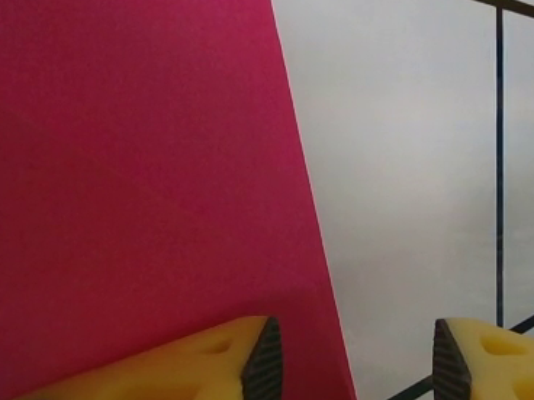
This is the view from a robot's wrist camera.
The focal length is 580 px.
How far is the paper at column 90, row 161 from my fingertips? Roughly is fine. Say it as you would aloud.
two inches

